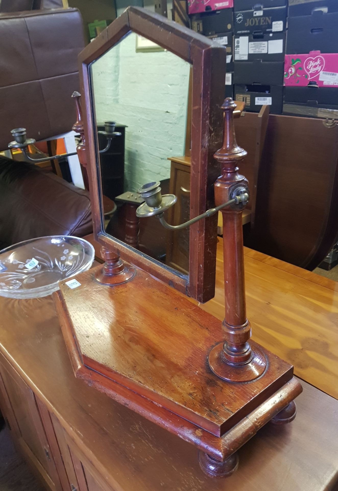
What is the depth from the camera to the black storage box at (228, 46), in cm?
187.3
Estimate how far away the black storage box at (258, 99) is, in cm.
181.9
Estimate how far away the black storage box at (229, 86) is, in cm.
193.9
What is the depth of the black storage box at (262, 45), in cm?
173.2
